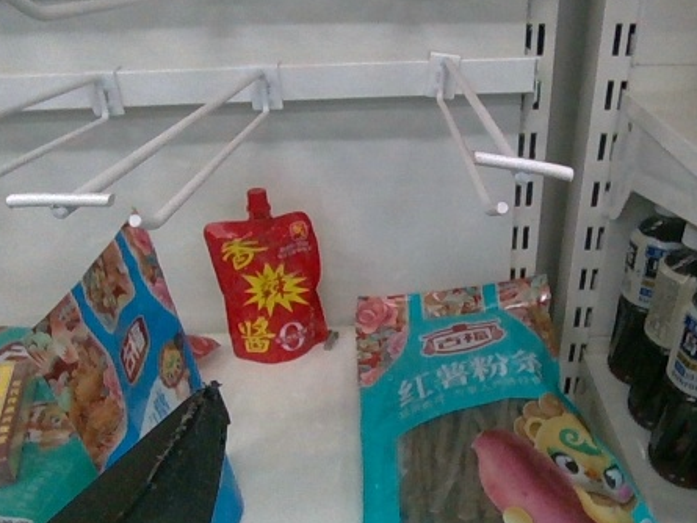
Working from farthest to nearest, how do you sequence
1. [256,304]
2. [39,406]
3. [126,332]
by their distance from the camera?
[256,304] > [39,406] > [126,332]

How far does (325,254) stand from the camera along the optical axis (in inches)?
25.08

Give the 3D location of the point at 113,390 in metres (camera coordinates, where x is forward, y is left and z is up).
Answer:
(0.353, 0.125, -0.070)

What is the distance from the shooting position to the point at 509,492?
0.403 metres

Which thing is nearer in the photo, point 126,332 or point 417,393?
point 126,332

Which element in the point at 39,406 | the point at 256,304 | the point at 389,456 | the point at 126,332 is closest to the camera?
the point at 126,332

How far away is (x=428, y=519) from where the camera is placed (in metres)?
0.411

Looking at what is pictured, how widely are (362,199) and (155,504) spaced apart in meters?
0.539

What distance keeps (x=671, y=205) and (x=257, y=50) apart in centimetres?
35.3

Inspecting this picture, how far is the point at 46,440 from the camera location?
1.577ft

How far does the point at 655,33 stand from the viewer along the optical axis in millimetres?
522

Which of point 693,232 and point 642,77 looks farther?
point 642,77

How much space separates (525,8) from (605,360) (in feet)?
1.265

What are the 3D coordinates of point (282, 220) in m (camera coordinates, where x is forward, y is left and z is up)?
(0.576, 0.058, 0.037)

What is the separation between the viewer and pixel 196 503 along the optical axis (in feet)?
0.293

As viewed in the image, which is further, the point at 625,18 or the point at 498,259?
the point at 498,259

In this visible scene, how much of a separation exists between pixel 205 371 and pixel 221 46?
0.301 metres

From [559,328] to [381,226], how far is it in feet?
0.814

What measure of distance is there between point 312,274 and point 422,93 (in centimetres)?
19.9

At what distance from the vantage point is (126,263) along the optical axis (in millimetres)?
386

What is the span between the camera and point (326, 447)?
52.1 centimetres

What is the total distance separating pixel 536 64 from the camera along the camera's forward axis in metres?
0.516

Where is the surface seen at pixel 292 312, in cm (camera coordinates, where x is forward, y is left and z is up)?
(61.3, 5.3, -4.9)
